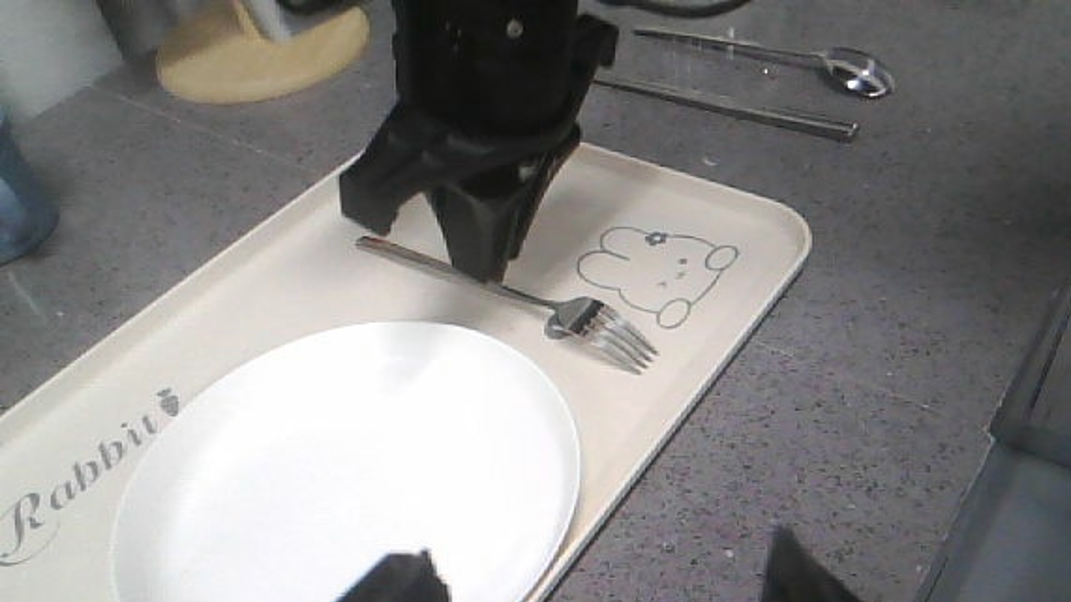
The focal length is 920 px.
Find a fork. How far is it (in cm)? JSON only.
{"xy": [586, 319], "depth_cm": 44.0}
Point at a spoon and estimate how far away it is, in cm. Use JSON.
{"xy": [848, 66], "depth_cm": 57.2}
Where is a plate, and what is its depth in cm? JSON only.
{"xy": [357, 445], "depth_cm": 39.9}
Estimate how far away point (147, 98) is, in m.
0.631
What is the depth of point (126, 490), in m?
0.369
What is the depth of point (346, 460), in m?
0.394
